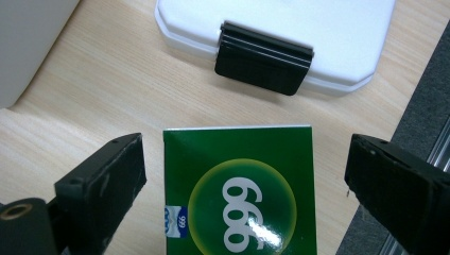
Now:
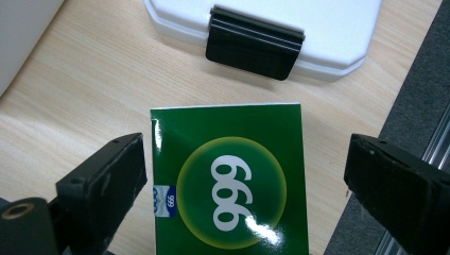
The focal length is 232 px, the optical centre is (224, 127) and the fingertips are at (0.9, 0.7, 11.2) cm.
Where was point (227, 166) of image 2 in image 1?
[238, 188]
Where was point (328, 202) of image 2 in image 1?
[334, 217]
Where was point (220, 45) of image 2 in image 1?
[229, 60]
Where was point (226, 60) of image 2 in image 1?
[235, 74]
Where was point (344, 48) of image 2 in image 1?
[353, 65]
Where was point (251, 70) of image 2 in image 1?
[259, 85]
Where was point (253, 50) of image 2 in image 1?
[262, 66]
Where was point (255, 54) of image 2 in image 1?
[264, 70]
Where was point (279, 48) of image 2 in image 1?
[289, 65]
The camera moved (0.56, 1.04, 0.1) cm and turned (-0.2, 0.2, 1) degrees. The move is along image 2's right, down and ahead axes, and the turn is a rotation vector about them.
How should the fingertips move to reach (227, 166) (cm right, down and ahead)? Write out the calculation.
Match in image 1: (238, 188)
Lens distortion: small
Without the rotation = (238, 188) rotated by (0.2, -0.2, -1) degrees = (238, 187)
Parallax in y = 187 − 166 = 21 px
Pixels from centre = 187 − 127 = 60 px
Depth = (focal length × move down − pixels from centre × move ahead) / parallax = (232 × 1.04 − 60 × 0.1) / 21 = (241.28 − 6) / 21 = 235.28 / 21 = 11.2 cm
Right of the camera = (x − centre x) × depth / focal length = (227 − 224) × 11.2 / 232 = 0.1 cm
Down from the camera = (y − centre y) × depth / focal length = (166 − 127) × 11.2 / 232 = 1.9 cm
From the fingertips = (right, down, depth) − fingertips = (0.1, 1.9, 11.2) − (0.9, 0.7, 11.2) = (-0.8, 1.2, 0.0) cm
Would closing now pinch that exact spot? maybe
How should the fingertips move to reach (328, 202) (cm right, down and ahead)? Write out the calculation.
Match in image 1: (334, 217)
Lens distortion: small
Without the rotation = (334, 217) rotated by (0.2, -0.2, -1) degrees = (334, 214)
Parallax in y = 214 − 202 = 12 px
Pixels from centre = 214 − 127 = 87 px
Depth = (focal length × move down − pixels from centre × move ahead) / parallax = (232 × 1.04 − 87 × 0.1) / 12 = (241.28 − 8.7) / 12 = 232.58 / 12 = 19.4 cm
Right of the camera = (x − centre x) × depth / focal length = (328 − 224) × 19.4 / 232 = 8.7 cm
Down from the camera = (y − centre y) × depth / focal length = (202 − 127) × 19.4 / 232 = 6.3 cm
From the fingertips = (right, down, depth) − fingertips = (8.7, 6.3, 19.4) − (0.9, 0.7, 11.2) = (7.8, 5.6, 8.2) cm
Would closing now pinch that exact spot? no
